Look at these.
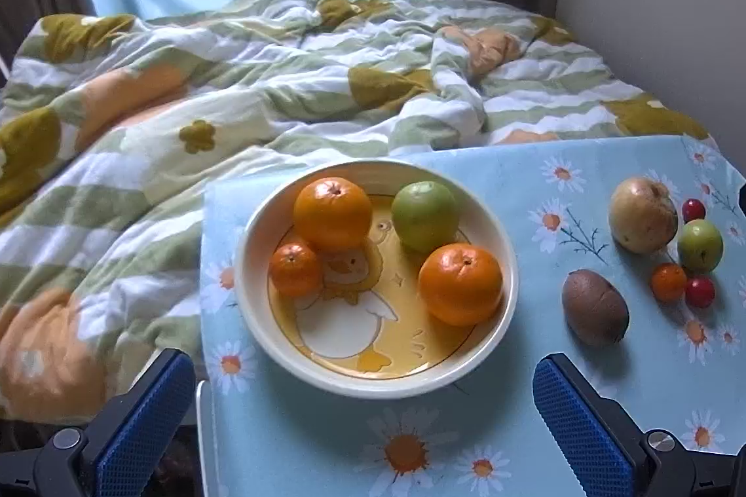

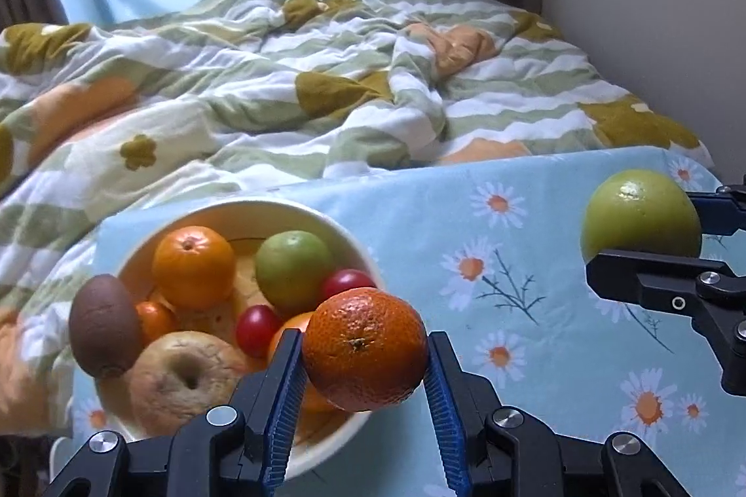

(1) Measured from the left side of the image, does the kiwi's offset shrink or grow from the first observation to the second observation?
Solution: shrink
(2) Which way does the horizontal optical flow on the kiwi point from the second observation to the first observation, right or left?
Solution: right
